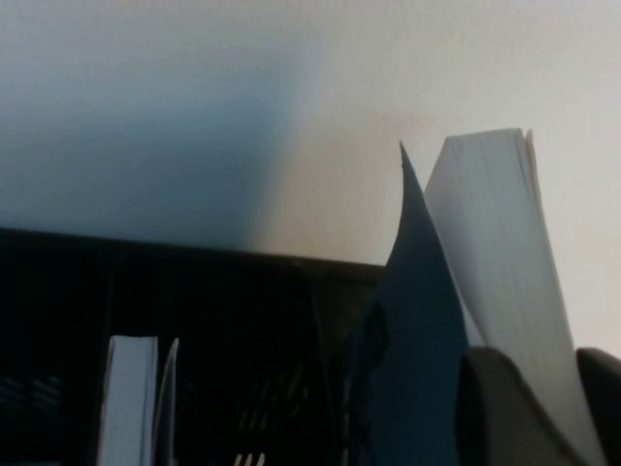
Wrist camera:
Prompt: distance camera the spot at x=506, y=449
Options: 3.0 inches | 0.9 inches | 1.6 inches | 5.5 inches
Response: 3.0 inches

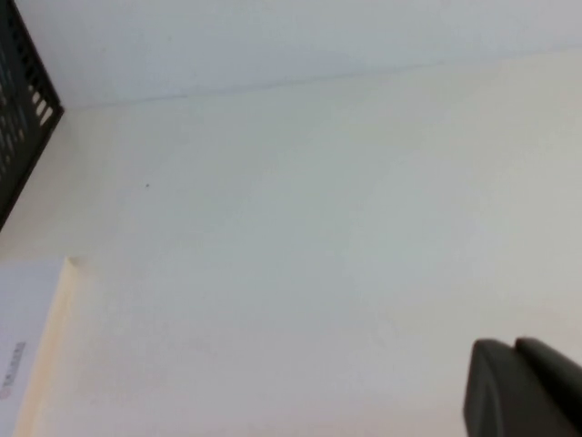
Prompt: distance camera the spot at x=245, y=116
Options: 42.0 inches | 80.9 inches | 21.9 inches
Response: 21.9 inches

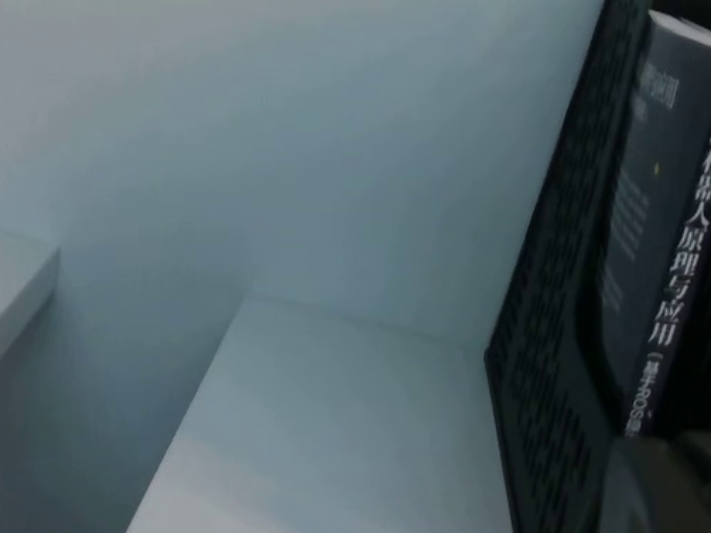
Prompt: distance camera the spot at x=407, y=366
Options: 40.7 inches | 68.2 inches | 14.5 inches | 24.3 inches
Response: 24.3 inches

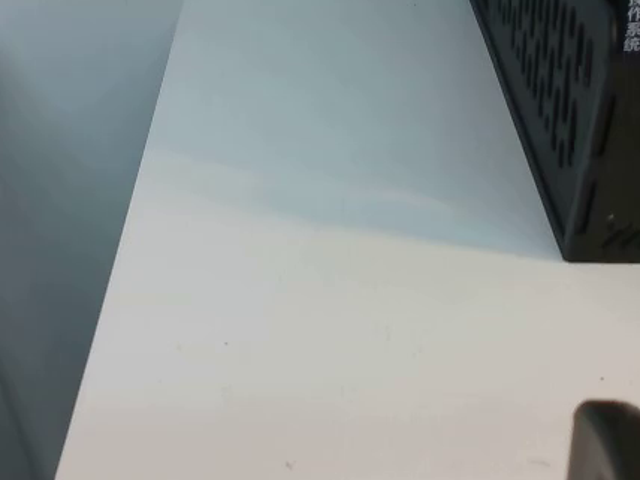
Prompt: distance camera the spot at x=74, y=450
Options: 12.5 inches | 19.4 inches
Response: 12.5 inches

